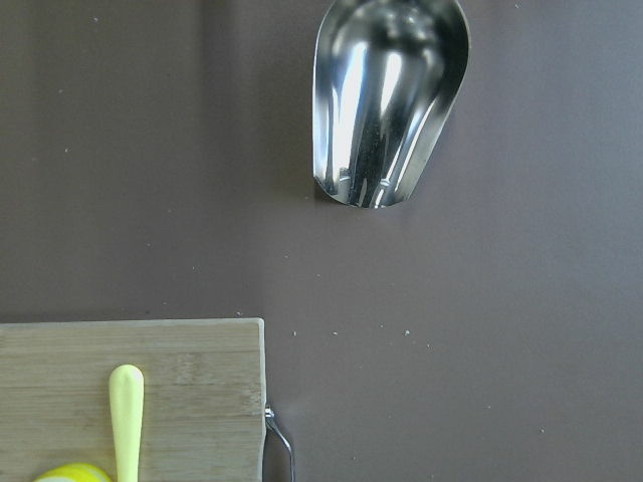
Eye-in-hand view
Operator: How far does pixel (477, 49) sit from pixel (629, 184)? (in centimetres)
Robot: 14.7cm
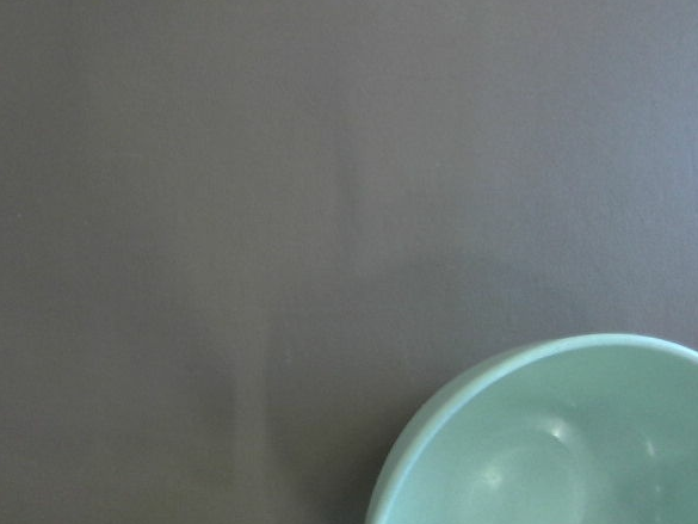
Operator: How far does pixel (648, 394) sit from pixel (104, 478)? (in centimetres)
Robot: 18.1cm
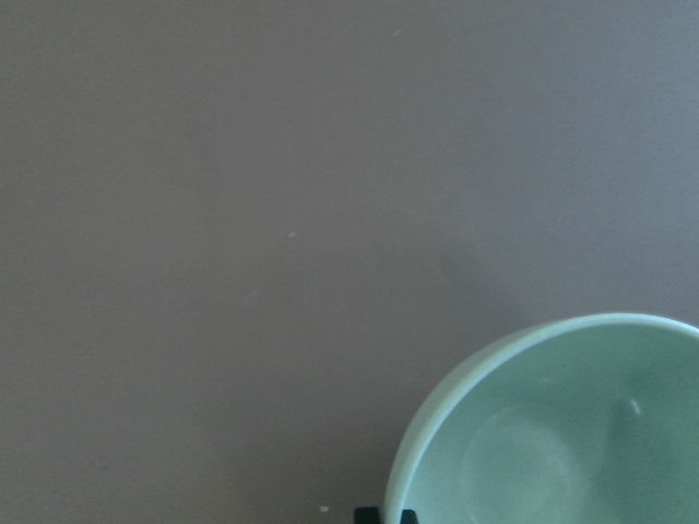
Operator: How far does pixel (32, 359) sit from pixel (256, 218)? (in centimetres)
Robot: 11.0cm
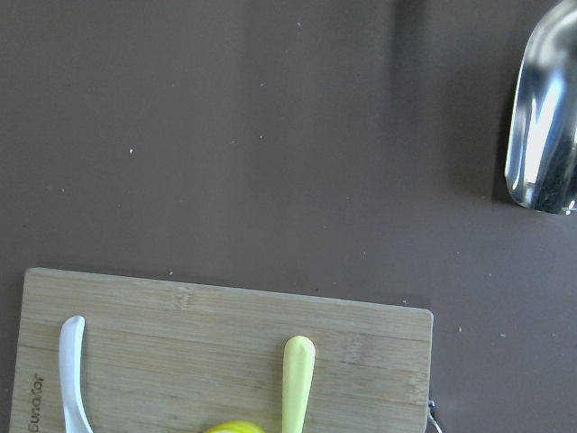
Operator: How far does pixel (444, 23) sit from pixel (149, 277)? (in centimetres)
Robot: 31.0cm
